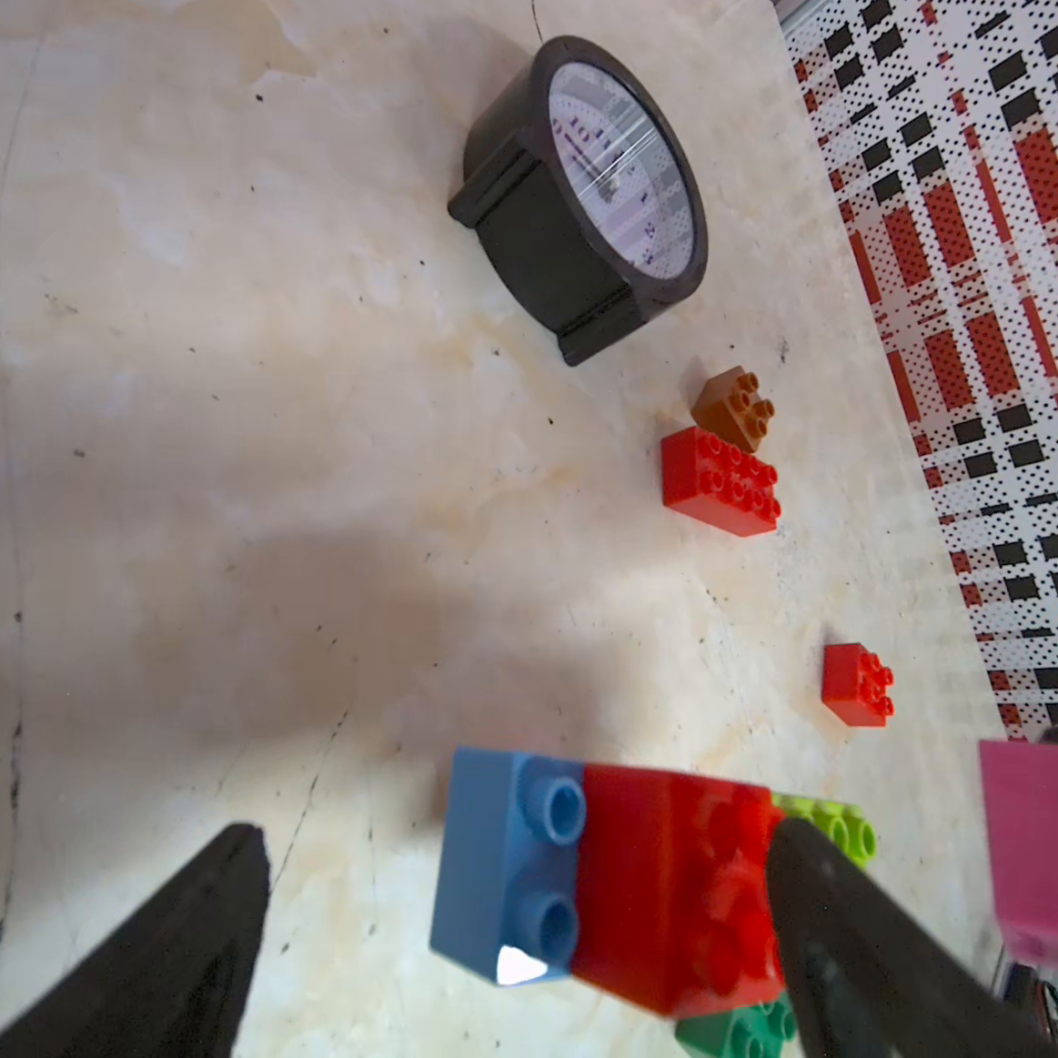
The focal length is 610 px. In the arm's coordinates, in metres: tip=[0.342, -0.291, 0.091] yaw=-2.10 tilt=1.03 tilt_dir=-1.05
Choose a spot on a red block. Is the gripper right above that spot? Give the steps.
Red block: pixel (672, 874)
Where the gripper would land: (489, 849)
Gap right in the picture ≈ 0.021 m
Gap up in the picture ≈ -0.003 m
Picture right, in the arm's axes = (cos(yaw), sin(yaw)) = (cos(-2.10), sin(-2.10)) = (-0.505, -0.863)
Picture up, in the arm's axes = (-sin(yaw), cos(yaw)) = (0.863, -0.505)
Move = gap right × picture right + gap up × picture up = 0.021 × (-0.505, -0.863) + (-0.003) × (0.863, -0.505) = (-0.013, -0.017) m
New position = tip + move = (0.342, -0.291) + (-0.013, -0.017) = (0.329, -0.308) m
Length of the move = √((-0.013)² + (-0.017)²) = 0.021 m
Lined up (within 0.02 m)? 0.021 ≥ 0.02, so no
